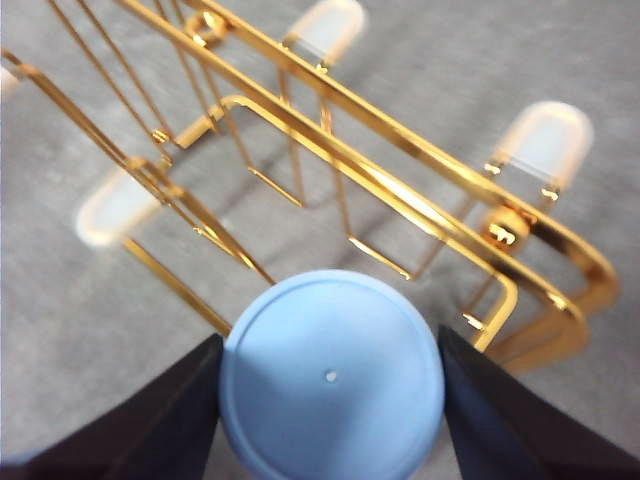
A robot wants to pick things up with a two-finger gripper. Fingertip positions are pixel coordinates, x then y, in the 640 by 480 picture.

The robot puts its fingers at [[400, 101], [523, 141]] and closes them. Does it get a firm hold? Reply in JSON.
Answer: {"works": false, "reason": "finger_hits_object"}

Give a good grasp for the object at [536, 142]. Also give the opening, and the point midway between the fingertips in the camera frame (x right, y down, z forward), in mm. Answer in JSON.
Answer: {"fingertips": [[464, 157], [574, 219]], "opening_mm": 41, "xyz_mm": [65, -18, 155]}

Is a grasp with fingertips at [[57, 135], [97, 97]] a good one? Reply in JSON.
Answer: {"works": true}

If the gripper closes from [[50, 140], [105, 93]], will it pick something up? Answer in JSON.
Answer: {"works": true}

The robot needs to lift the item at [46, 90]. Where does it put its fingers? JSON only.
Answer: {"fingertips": [[59, 129], [92, 101]]}

